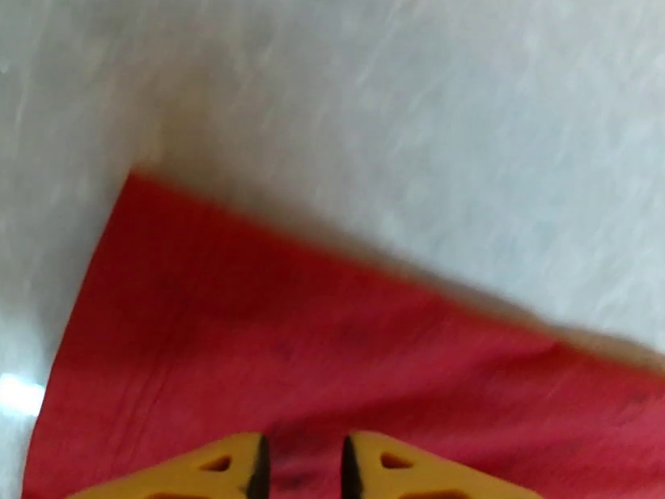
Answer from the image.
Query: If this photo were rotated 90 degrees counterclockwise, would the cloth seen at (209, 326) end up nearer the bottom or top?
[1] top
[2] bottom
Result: 2
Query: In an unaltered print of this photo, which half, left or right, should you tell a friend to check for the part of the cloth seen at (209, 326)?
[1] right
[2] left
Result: 2
